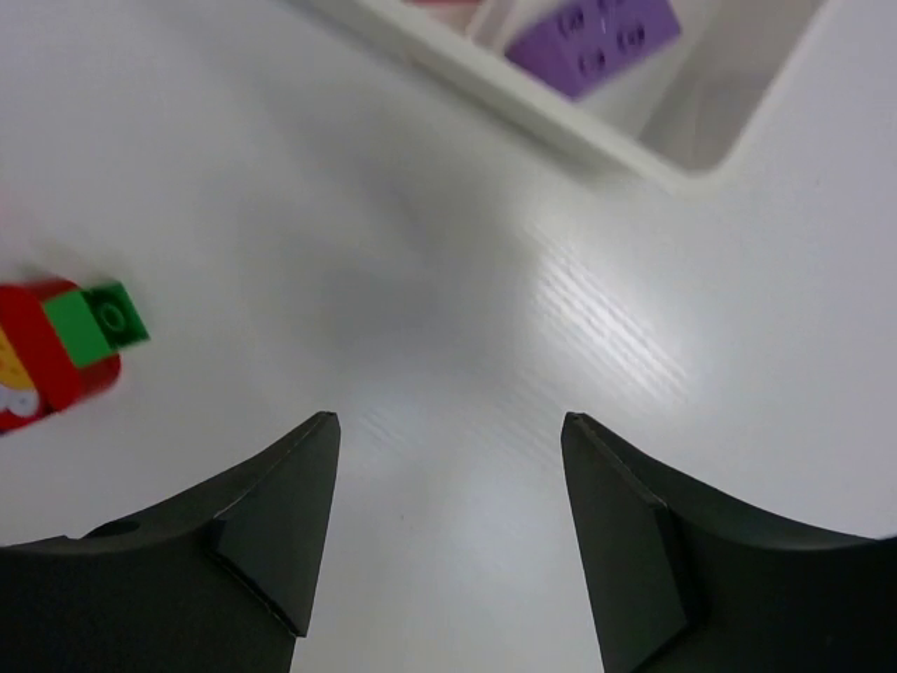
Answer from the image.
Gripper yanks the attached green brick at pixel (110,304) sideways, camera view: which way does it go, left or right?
Right

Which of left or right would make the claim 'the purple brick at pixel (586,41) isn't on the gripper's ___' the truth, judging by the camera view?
Left

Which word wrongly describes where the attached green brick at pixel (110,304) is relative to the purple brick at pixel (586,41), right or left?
Right

